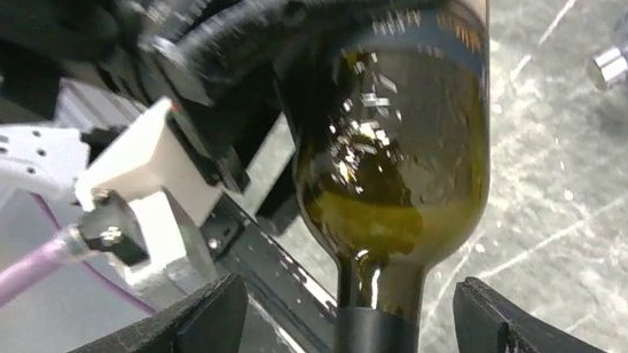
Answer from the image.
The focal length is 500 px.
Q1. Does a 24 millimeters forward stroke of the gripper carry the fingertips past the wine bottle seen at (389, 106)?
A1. no

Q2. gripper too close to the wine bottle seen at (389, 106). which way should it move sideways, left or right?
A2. left

